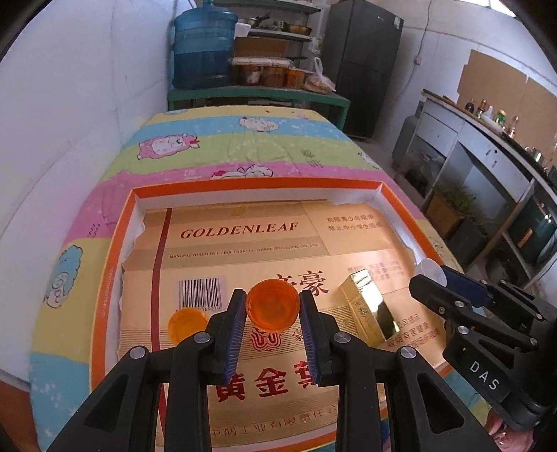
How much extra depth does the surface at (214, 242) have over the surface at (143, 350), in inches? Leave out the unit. 5.0
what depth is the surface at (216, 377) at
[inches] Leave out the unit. 2.4
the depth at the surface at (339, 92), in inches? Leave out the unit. 64.9
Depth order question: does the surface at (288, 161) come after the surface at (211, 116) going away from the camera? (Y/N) N
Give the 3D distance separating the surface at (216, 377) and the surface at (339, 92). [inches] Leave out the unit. 82.6
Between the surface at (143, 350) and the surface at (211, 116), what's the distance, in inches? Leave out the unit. 20.7
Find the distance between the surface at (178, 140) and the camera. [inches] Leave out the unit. 14.0
